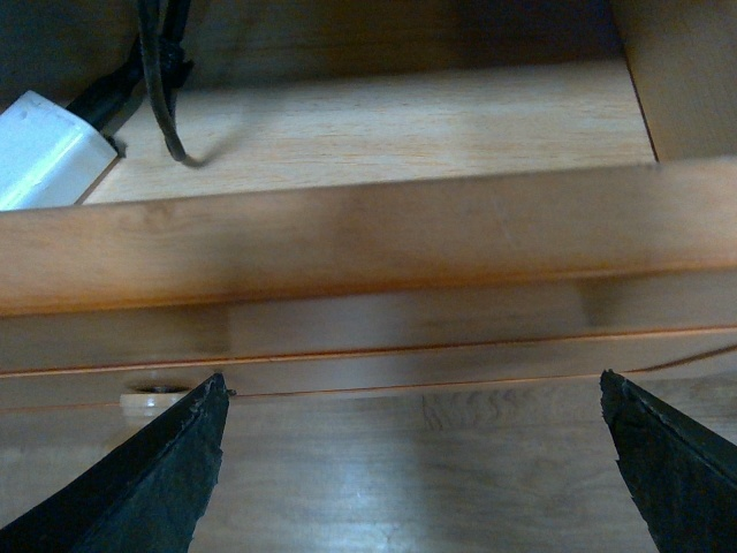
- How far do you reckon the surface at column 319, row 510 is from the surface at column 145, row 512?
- 377 mm.
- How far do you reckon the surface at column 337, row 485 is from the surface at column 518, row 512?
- 160 mm.
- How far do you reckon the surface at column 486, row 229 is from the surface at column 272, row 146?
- 137 mm.
